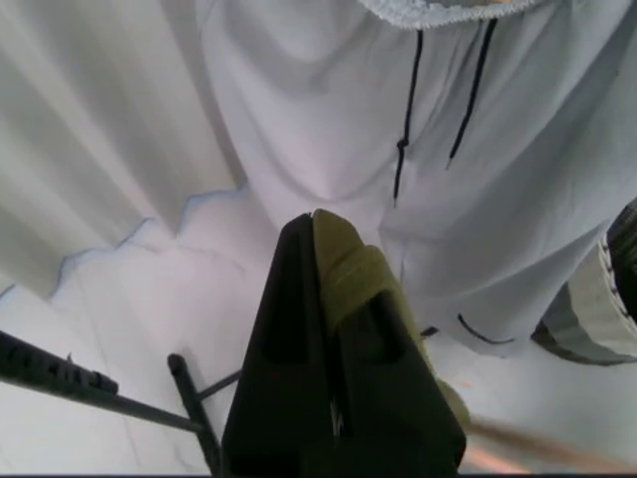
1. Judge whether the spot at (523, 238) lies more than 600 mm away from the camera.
No.
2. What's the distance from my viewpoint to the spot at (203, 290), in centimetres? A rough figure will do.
122 cm.
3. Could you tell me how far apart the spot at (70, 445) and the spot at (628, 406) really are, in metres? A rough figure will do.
1.32 m.
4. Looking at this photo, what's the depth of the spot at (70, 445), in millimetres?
1027 mm.
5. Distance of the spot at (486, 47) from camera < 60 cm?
Yes.
